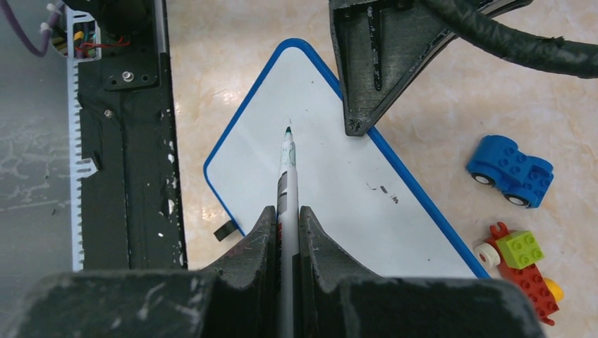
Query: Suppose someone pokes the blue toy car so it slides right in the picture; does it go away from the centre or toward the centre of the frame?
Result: Away from the centre.
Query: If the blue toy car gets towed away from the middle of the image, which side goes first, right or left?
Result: Right.
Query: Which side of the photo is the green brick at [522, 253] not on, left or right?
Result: Left.
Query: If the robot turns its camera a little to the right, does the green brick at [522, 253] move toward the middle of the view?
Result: Yes.
